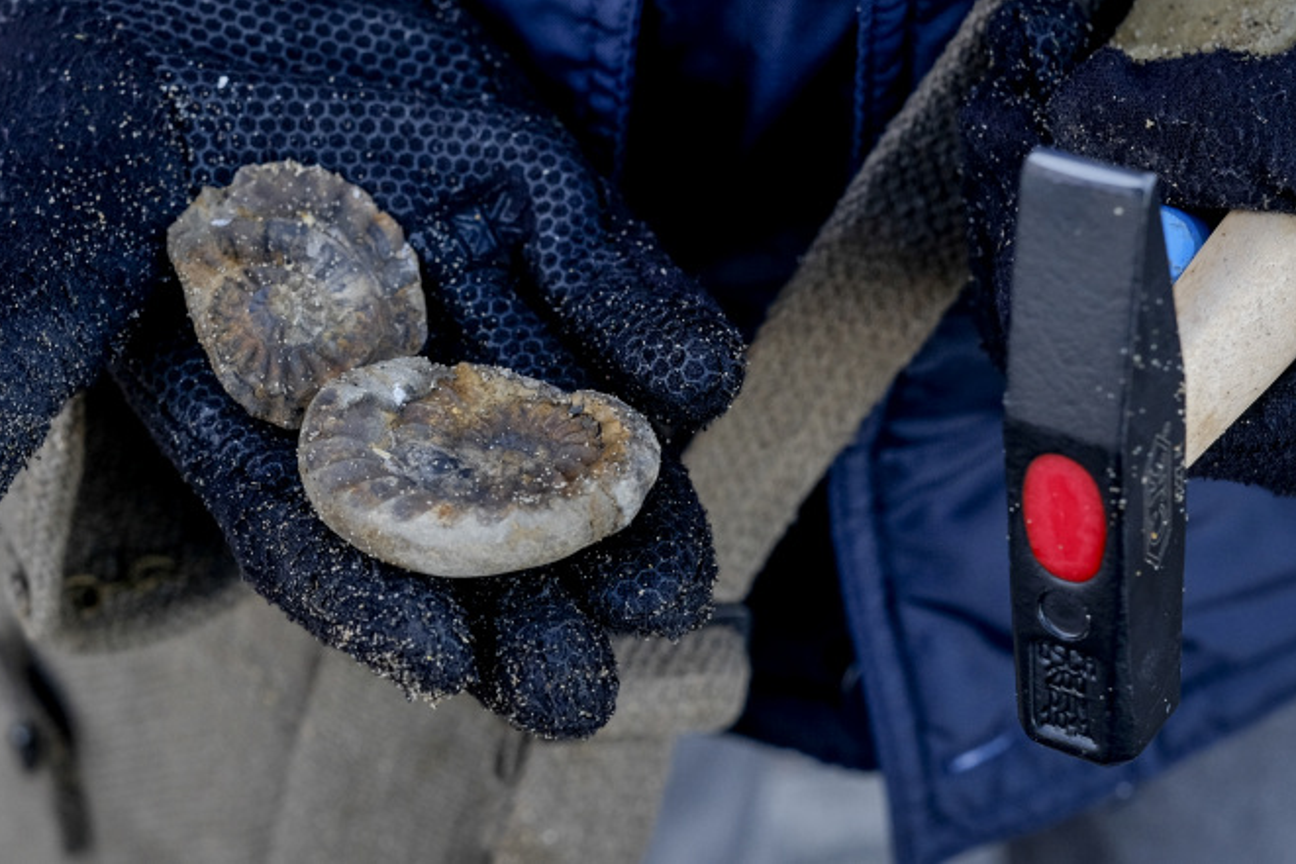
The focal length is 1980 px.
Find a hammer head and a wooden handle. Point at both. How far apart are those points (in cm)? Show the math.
Hammer head: pixel (1093, 461), depth ≈ 30.5 cm
Wooden handle: pixel (1249, 314), depth ≈ 33.0 cm
Offset in the image plane ≈ 4.1 cm
Depth offset = 33.0 − 30.5 = 2.5 cm
Distance = √(offset in the image plane² + depth offset²) = √(4.1² + 2.5²) = 4.8 cm
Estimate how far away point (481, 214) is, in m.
0.395
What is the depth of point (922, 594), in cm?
45.0
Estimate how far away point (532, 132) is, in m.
0.394
